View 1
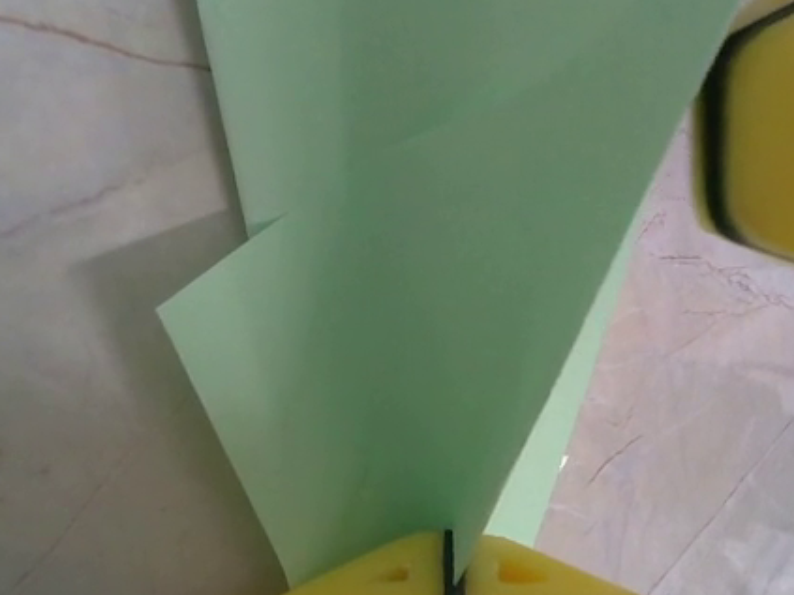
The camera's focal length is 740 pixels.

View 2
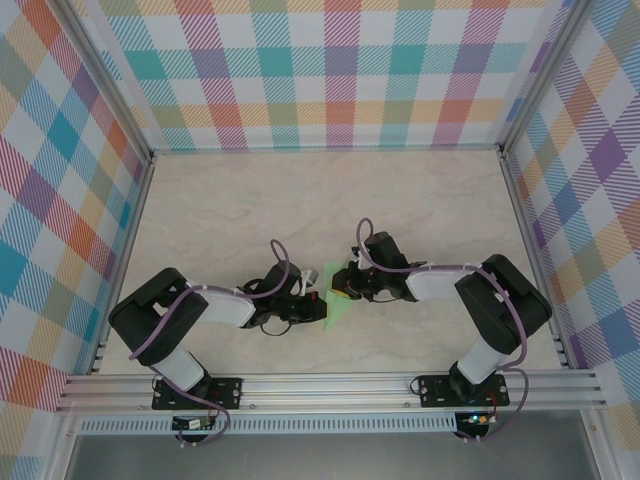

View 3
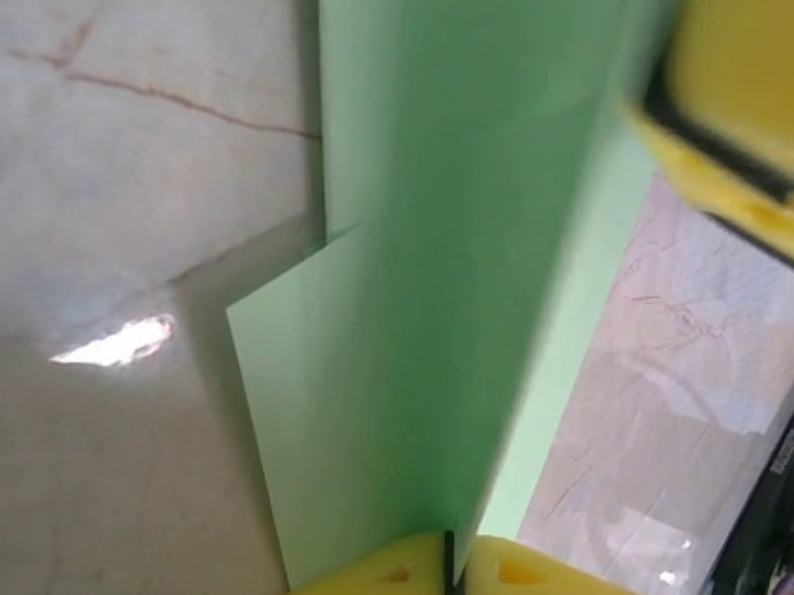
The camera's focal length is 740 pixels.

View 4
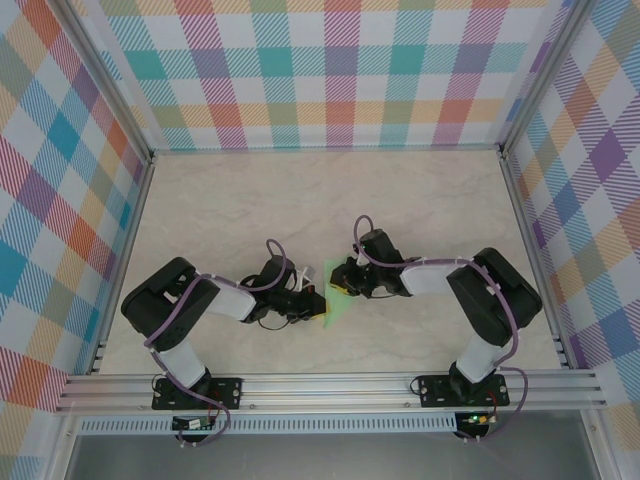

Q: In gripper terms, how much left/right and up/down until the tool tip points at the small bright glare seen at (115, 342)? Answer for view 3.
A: 25 mm left and 47 mm up.
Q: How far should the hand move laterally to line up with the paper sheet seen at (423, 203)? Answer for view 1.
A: Just about 3 mm left.
